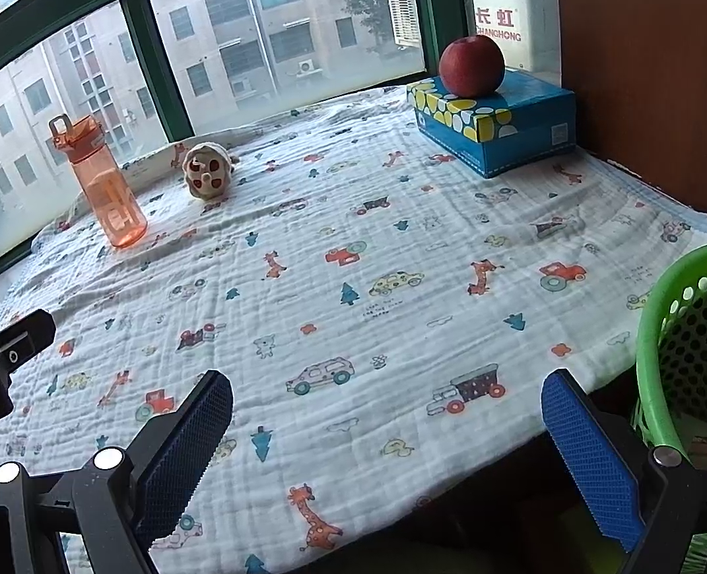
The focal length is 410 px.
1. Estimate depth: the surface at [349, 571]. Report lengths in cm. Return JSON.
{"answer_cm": 29.6}
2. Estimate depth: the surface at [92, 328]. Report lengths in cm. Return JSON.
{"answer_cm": 44.2}
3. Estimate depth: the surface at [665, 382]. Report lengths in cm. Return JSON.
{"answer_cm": 31.4}
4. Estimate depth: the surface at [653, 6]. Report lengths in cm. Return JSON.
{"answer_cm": 25.5}
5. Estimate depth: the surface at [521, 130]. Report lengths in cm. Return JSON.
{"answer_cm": 44.0}
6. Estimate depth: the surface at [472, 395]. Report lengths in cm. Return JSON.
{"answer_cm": 26.6}
